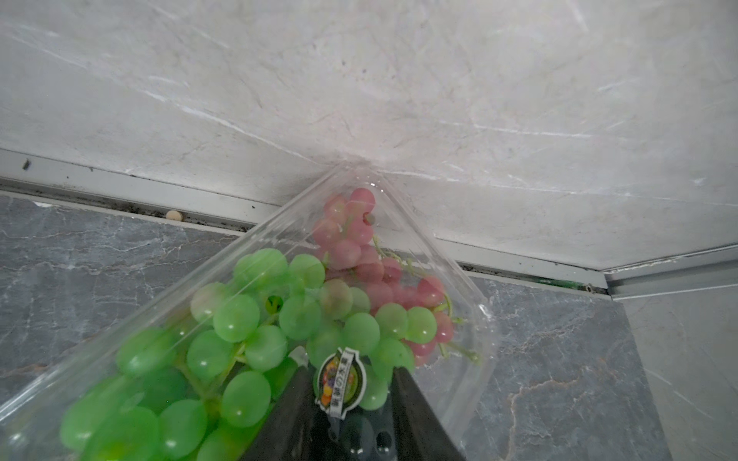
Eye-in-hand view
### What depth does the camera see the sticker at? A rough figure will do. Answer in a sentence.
From the viewpoint of this photo, the sticker is 8 cm away.

